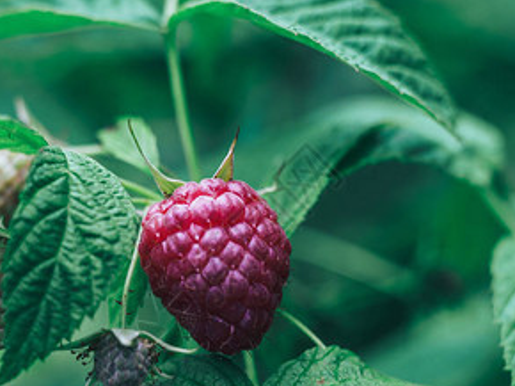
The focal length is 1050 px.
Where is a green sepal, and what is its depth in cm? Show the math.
Pixel: (155, 171)
Opposite edges: (128, 120), (171, 194)
Span in pixels = √((171 - 128)² + (194 - 120)²) = 86 px
True span ≈ 1.1 cm
Depth = focal length · true span / span in pixels = 1050 · 1.1 / 86 = 13.4 cm
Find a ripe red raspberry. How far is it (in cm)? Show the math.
Pixel: (217, 262)
Opposite edges: (190, 184), (245, 347)
Span in pixels = √((245 - 190)² + (347 - 184)²) = 172 px
True span ≈ 2.1 cm
Depth = focal length · true span / span in pixels = 1050 · 2.1 / 172 = 12.8 cm
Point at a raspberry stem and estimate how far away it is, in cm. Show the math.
Pixel: (128, 280)
Opposite edges: (121, 328), (139, 228)
Span in pixels = √((139 - 121)² + (328 - 228)²) = 102 px
True span ≈ 1.2 cm
Depth = focal length · true span / span in pixels = 1050 · 1.2 / 102 = 12.4 cm
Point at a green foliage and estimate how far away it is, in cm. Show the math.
Pixel: (63, 253)
Opposite edges: (13, 377), (93, 160)
Span in pixels = √((93 - 13)² + (377 - 160)²) = 231 px
True span ≈ 2.5 cm
Depth = focal length · true span / span in pixels = 1050 · 2.5 / 231 = 11.4 cm
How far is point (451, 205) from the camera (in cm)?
21.2
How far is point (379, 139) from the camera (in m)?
0.169
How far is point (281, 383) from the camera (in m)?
0.133
